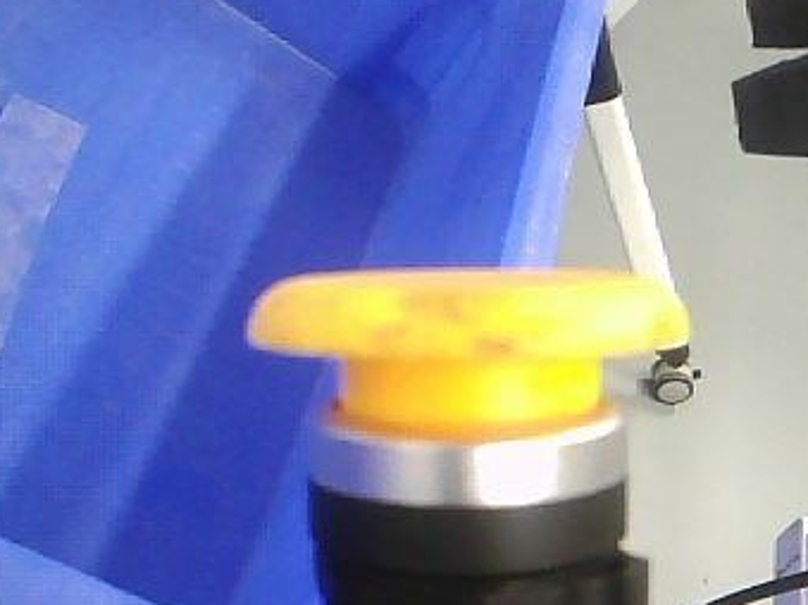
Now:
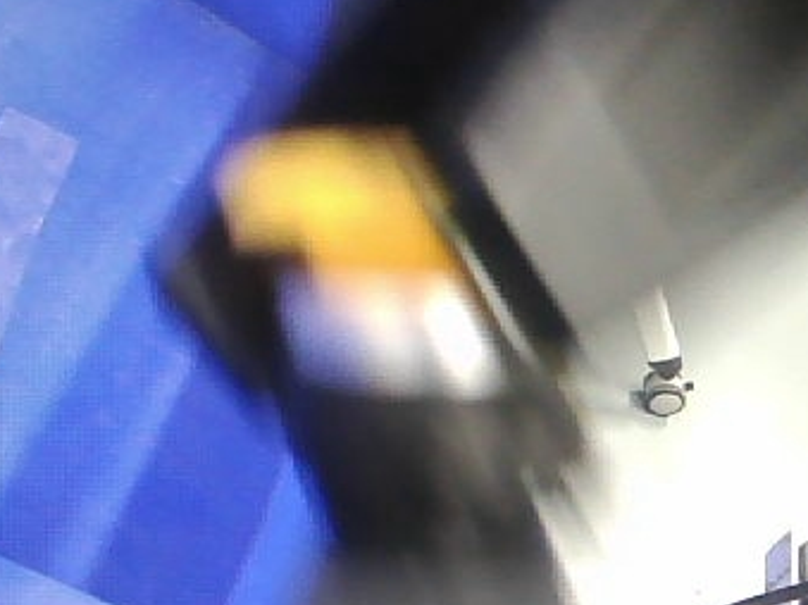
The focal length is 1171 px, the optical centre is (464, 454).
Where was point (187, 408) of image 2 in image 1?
[195, 396]
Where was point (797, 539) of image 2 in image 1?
[807, 526]
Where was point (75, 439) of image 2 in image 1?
[83, 426]
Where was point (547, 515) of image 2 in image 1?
moved
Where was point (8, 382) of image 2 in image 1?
[16, 369]
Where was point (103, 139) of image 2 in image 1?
[110, 125]
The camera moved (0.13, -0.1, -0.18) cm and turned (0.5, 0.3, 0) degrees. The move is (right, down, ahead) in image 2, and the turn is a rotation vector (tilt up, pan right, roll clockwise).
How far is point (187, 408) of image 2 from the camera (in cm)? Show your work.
Match in image 1: (195, 396)
Lens distortion: small
Corrected for the turn = (195, 396) rotated by (-0.5, -0.3, 0) degrees = (189, 406)
Parallax in x = 189 - 187 = 2 px, too small to triangulate
Estimated depth ≈ 43.9 cm
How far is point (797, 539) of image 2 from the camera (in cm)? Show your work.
Match in image 1: (807, 526)
Lens distortion: small
Corrected for the turn = (807, 526) rotated by (-0.5, -0.3, 0) degrees = (801, 536)
Parallax in x = 801 - 797 = 4 px, too small to triangulate
Estimated depth ≈ 56.8 cm
